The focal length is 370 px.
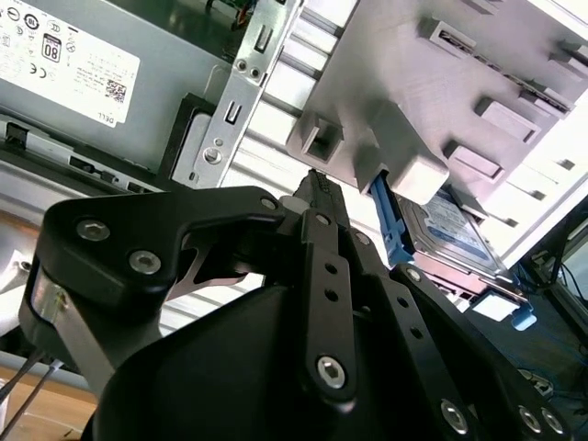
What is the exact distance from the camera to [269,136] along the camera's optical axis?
1.192 feet

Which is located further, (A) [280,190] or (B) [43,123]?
(A) [280,190]

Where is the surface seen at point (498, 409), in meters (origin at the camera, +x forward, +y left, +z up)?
(0.081, -0.046, -0.043)

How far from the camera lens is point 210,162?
196mm

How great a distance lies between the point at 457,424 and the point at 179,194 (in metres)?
0.08

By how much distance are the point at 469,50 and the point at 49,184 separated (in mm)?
314

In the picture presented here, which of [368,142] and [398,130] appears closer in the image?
[398,130]

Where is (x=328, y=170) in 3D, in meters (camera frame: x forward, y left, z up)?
(0.376, -0.037, 0.049)

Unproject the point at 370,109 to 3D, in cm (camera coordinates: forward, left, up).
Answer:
(33.8, -7.2, 10.0)

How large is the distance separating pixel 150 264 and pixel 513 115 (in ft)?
1.15

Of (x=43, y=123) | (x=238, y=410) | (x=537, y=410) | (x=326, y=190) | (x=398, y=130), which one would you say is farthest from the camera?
(x=398, y=130)

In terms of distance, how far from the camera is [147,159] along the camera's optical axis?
20.9 centimetres

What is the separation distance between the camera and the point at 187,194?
4.08 inches

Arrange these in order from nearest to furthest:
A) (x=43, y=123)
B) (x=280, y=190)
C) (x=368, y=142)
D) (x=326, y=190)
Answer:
(x=326, y=190) → (x=43, y=123) → (x=368, y=142) → (x=280, y=190)

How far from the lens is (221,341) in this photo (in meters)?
0.07

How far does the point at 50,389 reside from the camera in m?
0.83

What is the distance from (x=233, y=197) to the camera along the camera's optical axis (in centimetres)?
11.2

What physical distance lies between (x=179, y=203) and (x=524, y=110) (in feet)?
1.14

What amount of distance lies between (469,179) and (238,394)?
36.5 centimetres

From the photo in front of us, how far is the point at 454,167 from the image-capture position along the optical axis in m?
0.36

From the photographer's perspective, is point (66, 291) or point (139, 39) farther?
point (139, 39)

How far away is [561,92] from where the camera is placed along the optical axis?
321 millimetres

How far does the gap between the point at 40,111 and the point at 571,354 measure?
2.19 meters
